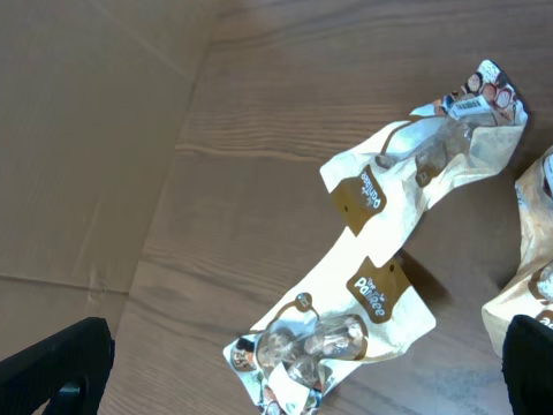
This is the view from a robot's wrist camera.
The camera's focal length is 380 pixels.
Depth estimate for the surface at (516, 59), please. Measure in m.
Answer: 0.396 m
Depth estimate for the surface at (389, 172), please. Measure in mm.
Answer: 384 mm
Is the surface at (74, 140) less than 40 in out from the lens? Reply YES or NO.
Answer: YES
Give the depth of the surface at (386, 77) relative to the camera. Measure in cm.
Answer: 47.6 cm
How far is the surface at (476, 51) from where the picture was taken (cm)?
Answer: 42.3 cm
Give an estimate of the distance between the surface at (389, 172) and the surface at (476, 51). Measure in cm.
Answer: 18.8 cm
